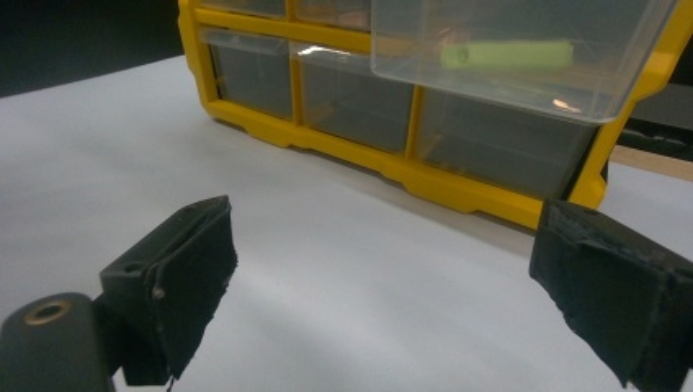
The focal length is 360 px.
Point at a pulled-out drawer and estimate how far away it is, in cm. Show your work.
Location: (491, 90)
Edges: (371, 62), (644, 62)
Span in pixels = 644 - 371 = 273 px
True span ≈ 11.3 cm
Distance = focal length × true span / span in pixels = 360 × 11.3 / 273 = 14.9 cm
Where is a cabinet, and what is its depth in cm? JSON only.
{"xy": [425, 185], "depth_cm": 29.0}
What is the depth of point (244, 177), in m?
0.322
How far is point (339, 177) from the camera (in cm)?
32.4
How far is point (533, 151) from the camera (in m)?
0.243
